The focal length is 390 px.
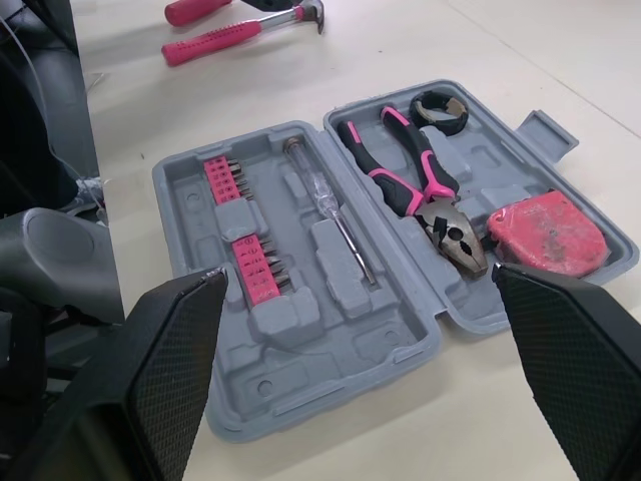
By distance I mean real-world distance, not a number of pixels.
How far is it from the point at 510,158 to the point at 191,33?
36.4cm

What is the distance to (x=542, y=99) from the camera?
0.347 m

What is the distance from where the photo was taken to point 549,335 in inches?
3.04

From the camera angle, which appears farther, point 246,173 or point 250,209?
point 246,173

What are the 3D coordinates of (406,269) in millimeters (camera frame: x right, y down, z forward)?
(46, 16, 223)

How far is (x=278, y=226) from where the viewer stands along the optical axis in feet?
0.834

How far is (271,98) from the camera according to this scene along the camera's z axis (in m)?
0.355

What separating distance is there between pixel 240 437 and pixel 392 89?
1.012 feet

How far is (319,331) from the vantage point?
0.209 meters

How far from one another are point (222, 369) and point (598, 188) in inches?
11.06

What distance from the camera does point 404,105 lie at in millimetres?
317

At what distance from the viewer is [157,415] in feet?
0.205

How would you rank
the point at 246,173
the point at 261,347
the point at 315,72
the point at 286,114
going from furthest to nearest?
1. the point at 315,72
2. the point at 286,114
3. the point at 246,173
4. the point at 261,347

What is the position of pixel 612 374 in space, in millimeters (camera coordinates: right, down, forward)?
(45, 21, 61)

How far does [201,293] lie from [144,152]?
272 mm

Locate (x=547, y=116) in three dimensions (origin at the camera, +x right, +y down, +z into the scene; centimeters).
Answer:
(15.3, -8.5, 26.9)

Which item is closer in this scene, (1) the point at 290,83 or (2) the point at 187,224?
(2) the point at 187,224

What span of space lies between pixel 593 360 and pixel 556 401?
16 millimetres

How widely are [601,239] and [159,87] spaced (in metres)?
0.377

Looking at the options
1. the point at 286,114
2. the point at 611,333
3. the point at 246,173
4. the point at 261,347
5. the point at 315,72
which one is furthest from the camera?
the point at 315,72

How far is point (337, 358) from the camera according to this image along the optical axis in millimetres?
202

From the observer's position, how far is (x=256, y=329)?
206 mm
